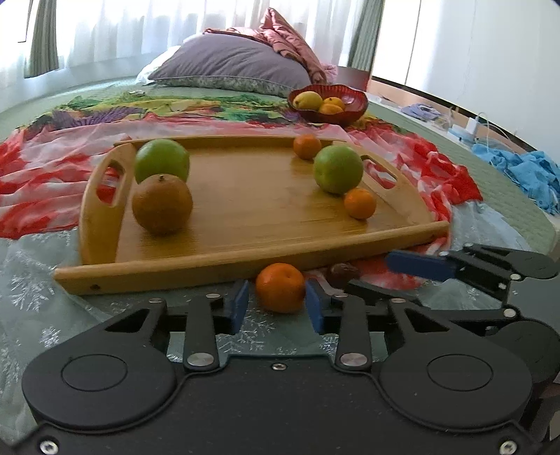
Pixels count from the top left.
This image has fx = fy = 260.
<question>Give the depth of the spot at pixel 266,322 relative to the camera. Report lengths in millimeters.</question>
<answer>165 millimeters</answer>
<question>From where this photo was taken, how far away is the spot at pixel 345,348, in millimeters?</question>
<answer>65 millimeters</answer>
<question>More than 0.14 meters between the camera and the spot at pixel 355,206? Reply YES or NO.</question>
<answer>YES</answer>
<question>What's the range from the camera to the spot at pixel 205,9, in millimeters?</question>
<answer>1171 millimeters</answer>
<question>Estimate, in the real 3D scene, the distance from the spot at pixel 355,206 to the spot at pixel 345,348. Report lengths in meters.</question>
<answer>0.211 meters</answer>
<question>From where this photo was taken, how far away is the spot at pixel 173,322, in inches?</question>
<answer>3.5 inches</answer>
